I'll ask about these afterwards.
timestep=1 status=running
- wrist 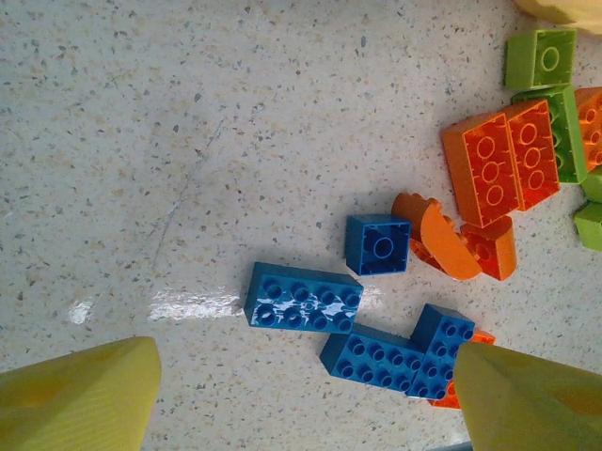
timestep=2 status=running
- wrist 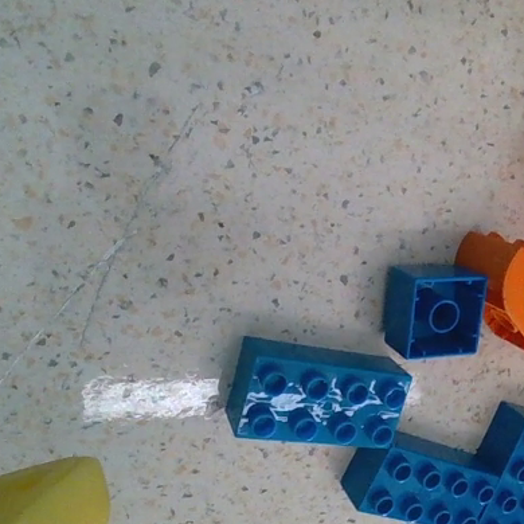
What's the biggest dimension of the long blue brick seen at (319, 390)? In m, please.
I'd guess 0.066 m.
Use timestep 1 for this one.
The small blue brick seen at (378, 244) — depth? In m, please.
The depth is 0.220 m.
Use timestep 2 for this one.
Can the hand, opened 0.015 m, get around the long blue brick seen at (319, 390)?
nope
